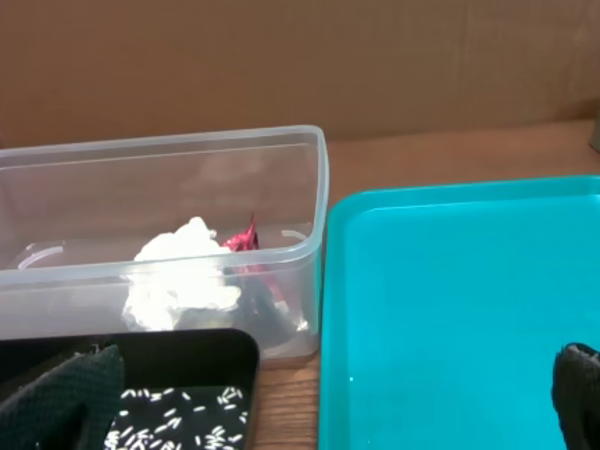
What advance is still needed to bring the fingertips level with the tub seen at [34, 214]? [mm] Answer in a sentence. The approach depth from the fingertips to the tub seen at [34, 214] is about 308 millimetres.
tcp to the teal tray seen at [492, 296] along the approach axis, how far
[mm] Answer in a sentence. The forward offset of the teal tray seen at [492, 296] from the gripper's fingertips along the gripper's pointing direction is 201 millimetres.
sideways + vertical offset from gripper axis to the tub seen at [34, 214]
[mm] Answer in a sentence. The in-plane displacement from the gripper axis to the tub seen at [34, 214] amounts to 294 millimetres to the left and 128 millimetres down.
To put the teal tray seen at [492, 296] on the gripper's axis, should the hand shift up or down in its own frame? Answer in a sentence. For pointing at the teal tray seen at [492, 296], the required vertical shift in gripper coordinates is down.
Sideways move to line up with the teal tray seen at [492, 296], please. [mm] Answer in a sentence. Measured sideways from the fingers, the position of the teal tray seen at [492, 296] is 114 millimetres to the right.
